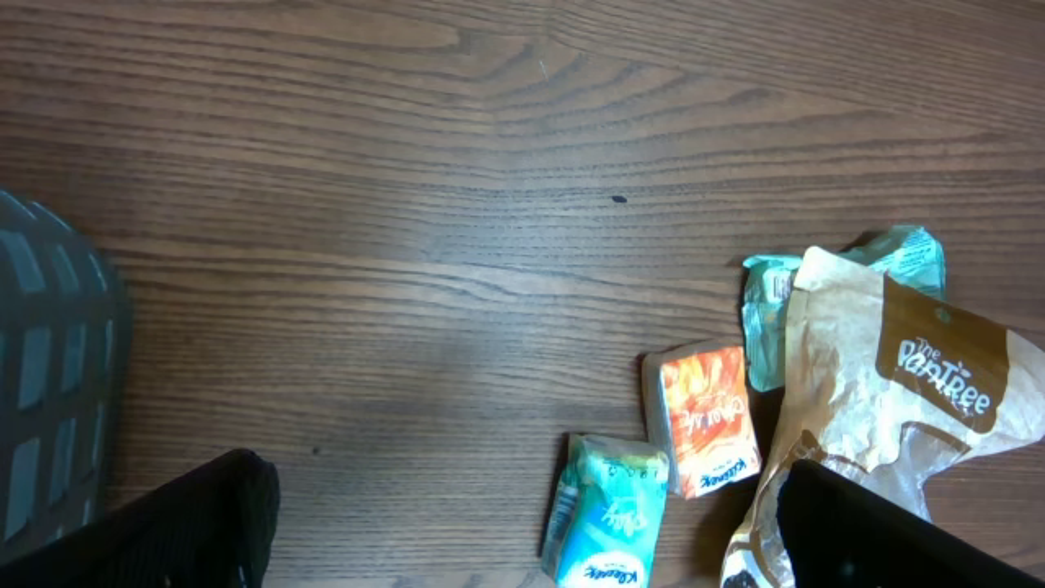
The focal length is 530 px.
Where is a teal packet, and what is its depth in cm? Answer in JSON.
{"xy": [611, 492], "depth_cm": 25.8}
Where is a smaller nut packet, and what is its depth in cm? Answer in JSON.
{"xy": [694, 391], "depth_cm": 27.7}
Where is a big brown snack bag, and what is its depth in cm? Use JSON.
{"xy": [916, 392], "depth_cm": 25.7}
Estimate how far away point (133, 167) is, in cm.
23.9
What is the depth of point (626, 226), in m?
0.295
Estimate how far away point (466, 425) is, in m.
0.276
